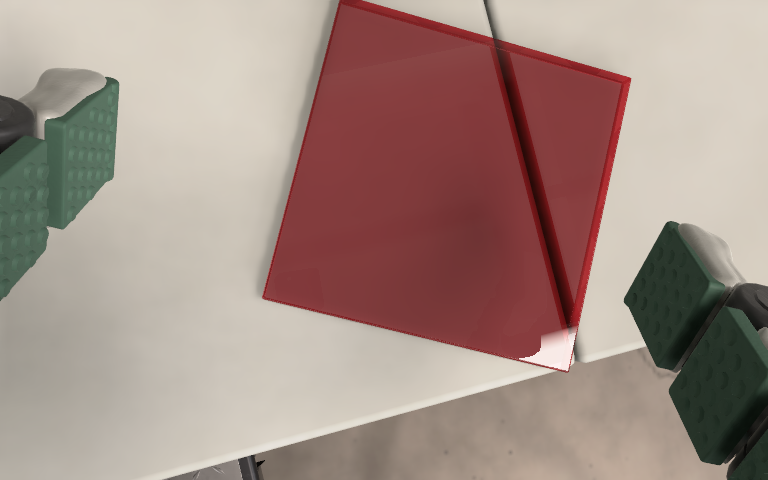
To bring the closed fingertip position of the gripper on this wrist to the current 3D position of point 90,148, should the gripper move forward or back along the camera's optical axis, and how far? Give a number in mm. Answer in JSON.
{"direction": "back", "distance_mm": 18}

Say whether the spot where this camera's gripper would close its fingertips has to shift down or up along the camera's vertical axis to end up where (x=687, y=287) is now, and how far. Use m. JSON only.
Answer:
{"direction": "down", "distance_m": 0.019}

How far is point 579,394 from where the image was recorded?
1089 mm

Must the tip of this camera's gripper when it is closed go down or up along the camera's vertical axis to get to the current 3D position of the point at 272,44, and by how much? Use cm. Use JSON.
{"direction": "up", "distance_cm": 4.8}

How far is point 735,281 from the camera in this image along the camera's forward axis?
132 millimetres

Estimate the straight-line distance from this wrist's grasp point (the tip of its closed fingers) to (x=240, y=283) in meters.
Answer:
0.07

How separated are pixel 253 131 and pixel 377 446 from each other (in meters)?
0.91

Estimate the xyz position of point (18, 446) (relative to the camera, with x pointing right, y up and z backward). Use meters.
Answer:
(-0.098, -0.055, -0.186)

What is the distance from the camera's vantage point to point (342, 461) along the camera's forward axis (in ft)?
3.41

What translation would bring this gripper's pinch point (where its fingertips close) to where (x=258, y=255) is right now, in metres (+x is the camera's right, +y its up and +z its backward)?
(-0.037, -0.014, -0.048)

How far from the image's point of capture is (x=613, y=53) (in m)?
0.21

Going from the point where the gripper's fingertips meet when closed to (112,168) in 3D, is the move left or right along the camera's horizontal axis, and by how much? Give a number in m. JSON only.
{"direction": "left", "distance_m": 0.058}

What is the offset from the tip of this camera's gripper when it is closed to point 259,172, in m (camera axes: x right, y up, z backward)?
(-0.037, 0.010, -0.050)

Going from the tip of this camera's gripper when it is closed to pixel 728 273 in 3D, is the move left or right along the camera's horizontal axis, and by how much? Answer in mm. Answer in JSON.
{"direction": "right", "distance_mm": 64}

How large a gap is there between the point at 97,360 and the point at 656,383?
106.6 cm

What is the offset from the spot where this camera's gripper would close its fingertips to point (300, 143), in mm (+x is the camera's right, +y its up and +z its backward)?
(-26, 19, -52)

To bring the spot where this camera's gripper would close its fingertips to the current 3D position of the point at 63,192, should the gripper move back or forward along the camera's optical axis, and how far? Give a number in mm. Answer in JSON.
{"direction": "back", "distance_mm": 25}

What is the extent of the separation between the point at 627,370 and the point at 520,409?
0.605ft

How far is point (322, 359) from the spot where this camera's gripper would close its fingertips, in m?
0.07

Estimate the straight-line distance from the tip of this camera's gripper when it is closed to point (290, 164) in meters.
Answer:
0.06
